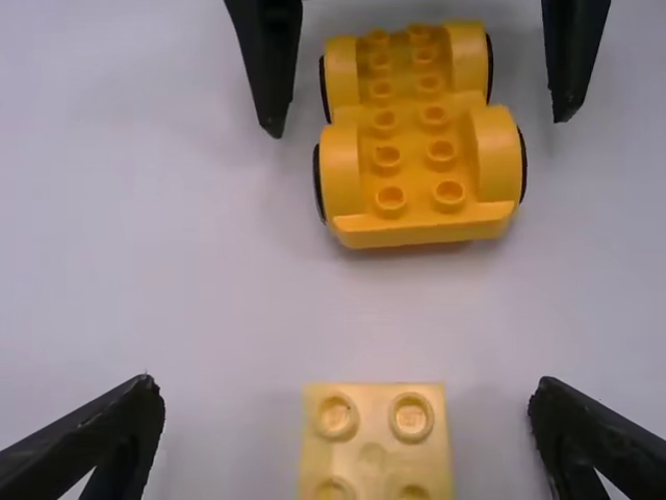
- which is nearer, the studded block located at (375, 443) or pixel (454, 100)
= studded block located at (375, 443)
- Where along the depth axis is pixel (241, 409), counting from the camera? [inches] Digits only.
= 4.4
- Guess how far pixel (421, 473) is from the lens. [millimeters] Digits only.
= 81
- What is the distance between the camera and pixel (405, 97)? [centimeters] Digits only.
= 13.9
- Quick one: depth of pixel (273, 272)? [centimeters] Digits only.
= 13.5
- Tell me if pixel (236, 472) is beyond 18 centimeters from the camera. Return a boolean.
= False
